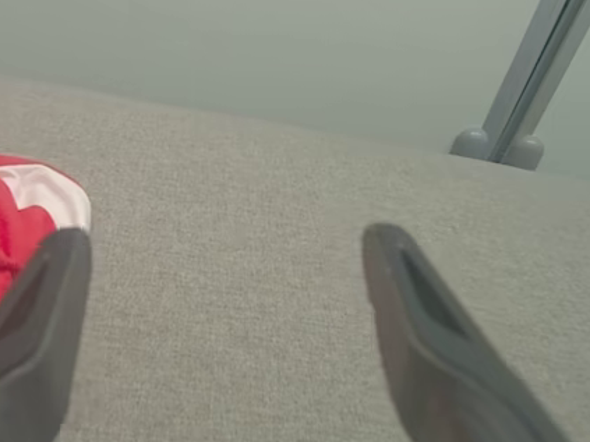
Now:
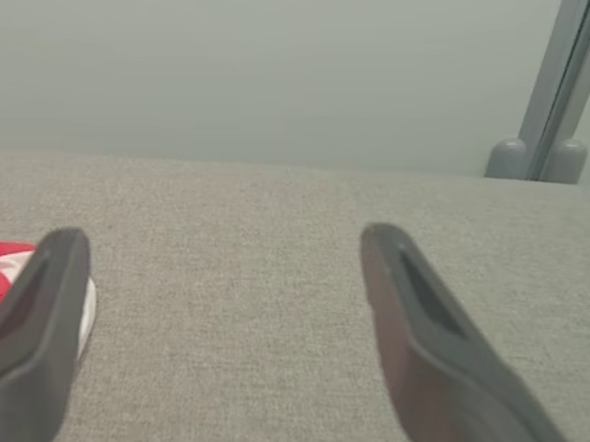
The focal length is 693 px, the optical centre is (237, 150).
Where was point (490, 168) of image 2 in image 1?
[455, 148]
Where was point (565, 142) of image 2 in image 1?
[526, 138]
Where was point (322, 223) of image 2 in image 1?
[303, 174]
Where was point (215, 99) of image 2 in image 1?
[196, 55]
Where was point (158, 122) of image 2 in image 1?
[137, 70]
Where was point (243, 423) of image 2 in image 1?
[225, 337]
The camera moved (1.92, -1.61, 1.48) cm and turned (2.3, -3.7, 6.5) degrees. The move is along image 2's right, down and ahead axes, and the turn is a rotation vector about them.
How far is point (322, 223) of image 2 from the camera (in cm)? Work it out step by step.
In image 1: (303, 174)
Lens distortion: small
With the camera's turn undone = (303, 174) rotated by (-2.3, 3.7, -6.5) degrees = (353, 192)
Shift in x = 353 - 322 = 31 px
Pixels from centre = 353 - 237 = 116 px
Depth = (focal length × move right - pixels from centre × move ahead) / shift = (693 × 1.92 - 116 × 1.48) / 31 = (1330.56 - 171.68) / 31 = 1158.88 / 31 = 37.4 cm
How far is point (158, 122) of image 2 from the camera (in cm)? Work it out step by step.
In image 1: (137, 70)
Lens distortion: small
With the camera's turn undone = (137, 70) rotated by (-2.3, 3.7, -6.5) degrees = (176, 108)
Shift in x = 176 - 158 = 18 px
Pixels from centre = 176 - 237 = -61 px
Depth = (focal length × move right - pixels from centre × move ahead) / shift = (693 × 1.92 - (-61) × 1.48) / 18 = (1330.56 - (-90.28)) / 18 = 1420.84 / 18 = 78.9 cm
